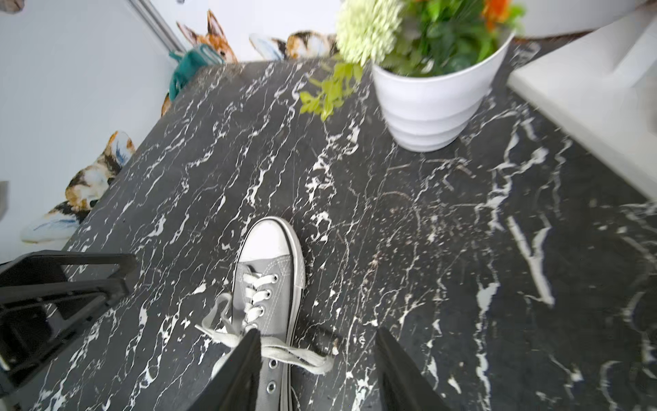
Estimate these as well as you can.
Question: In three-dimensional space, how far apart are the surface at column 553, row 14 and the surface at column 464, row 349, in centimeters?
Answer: 42.8cm

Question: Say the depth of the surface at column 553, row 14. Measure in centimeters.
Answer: 31.6cm

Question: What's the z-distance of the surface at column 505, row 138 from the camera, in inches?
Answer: 11.0in

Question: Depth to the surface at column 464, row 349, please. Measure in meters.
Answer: 0.207m

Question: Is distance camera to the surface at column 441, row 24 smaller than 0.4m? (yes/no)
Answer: yes

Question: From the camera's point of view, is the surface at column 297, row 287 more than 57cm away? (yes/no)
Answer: no

